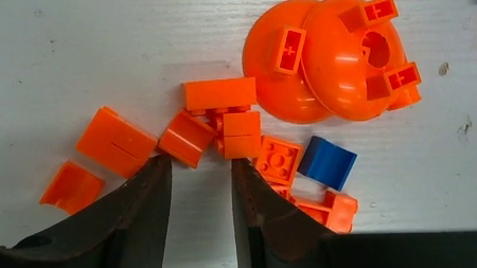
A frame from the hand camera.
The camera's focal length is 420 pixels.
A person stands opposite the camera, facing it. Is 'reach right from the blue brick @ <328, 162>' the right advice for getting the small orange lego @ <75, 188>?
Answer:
Yes
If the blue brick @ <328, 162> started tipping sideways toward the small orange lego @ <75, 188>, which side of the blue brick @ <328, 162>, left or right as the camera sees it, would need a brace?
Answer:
Left
